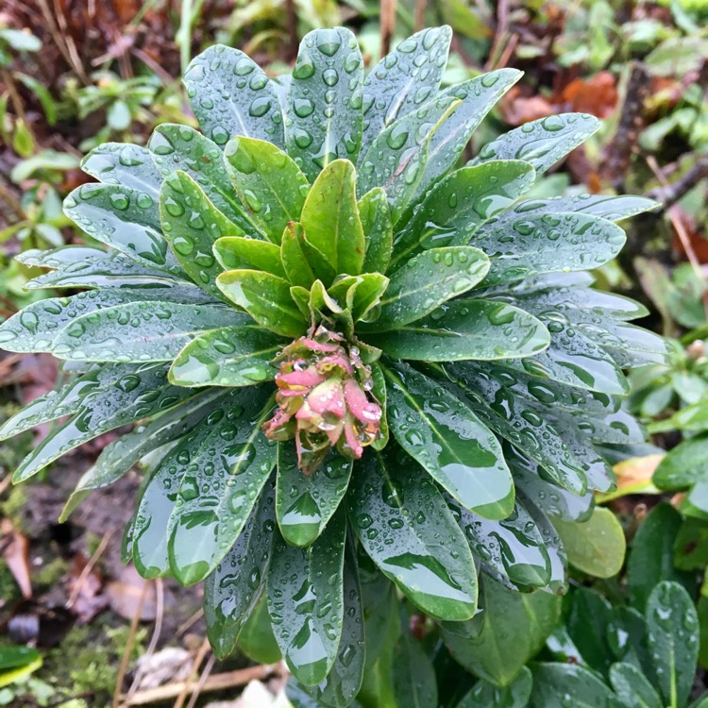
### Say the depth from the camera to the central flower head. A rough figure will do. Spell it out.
Two hundred twelve millimetres.

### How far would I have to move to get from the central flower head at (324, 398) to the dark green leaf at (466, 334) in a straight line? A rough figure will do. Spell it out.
Forty-three millimetres.

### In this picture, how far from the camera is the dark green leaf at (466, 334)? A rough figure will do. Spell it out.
Two hundred twenty-six millimetres.

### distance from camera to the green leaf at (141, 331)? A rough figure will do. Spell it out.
Two hundred twenty-three millimetres.

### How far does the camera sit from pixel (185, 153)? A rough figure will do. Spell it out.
Two hundred fifty-one millimetres.

